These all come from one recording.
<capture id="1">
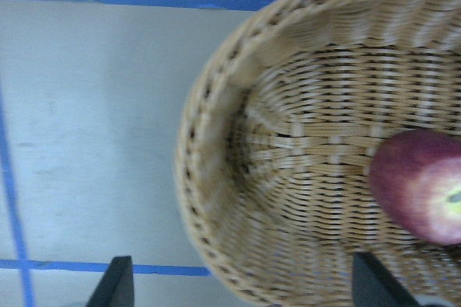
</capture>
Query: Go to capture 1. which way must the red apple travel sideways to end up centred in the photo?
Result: left
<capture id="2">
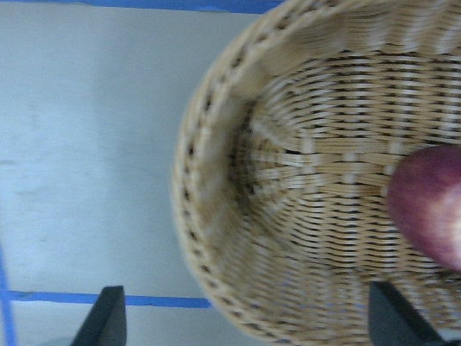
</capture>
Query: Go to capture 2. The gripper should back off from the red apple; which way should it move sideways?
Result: left
